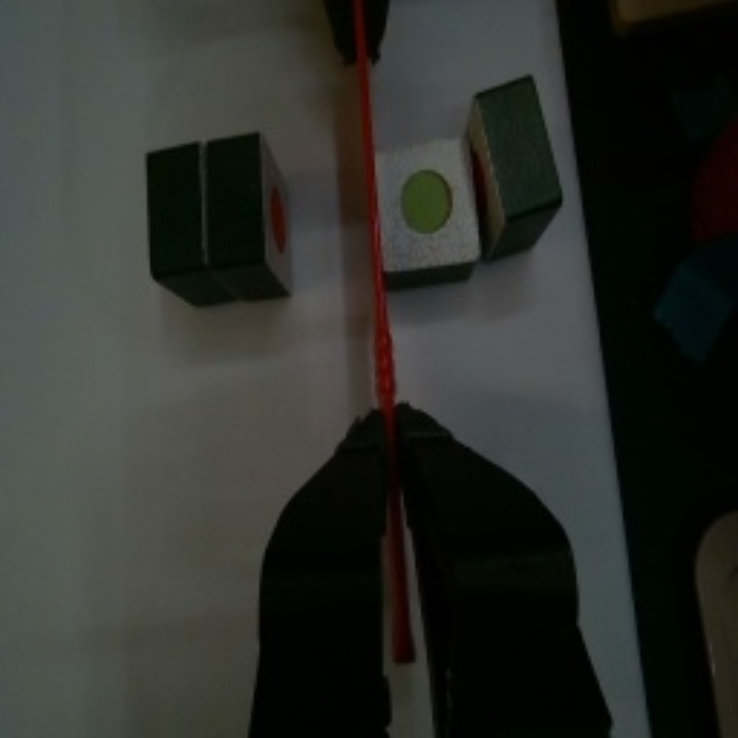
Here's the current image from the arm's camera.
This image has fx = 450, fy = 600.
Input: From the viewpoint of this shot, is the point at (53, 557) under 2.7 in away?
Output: no
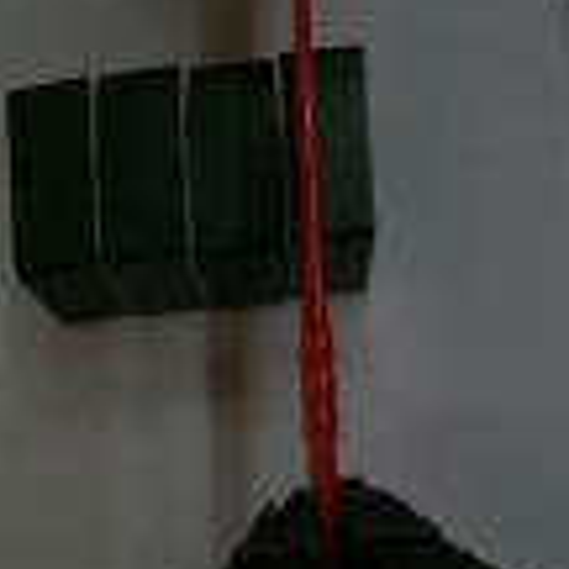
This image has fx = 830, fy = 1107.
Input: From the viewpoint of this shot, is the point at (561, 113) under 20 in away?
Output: yes
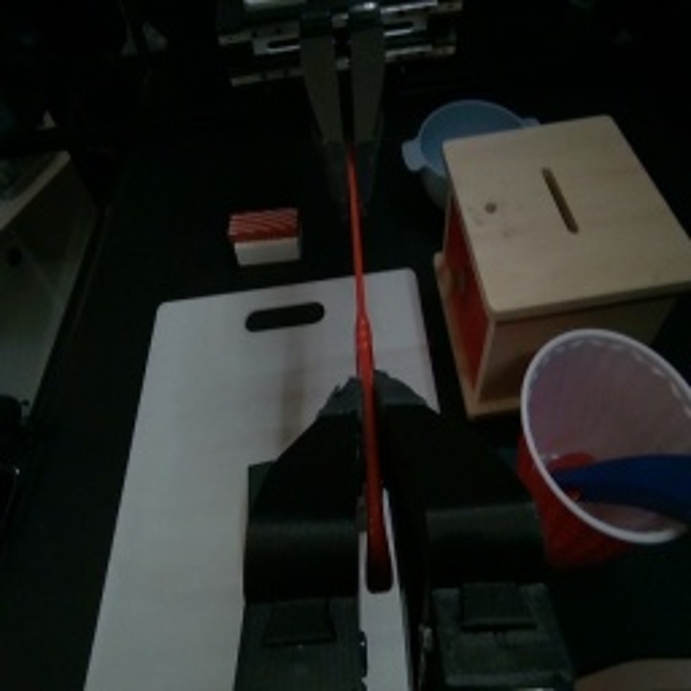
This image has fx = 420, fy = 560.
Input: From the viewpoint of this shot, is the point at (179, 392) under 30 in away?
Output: yes
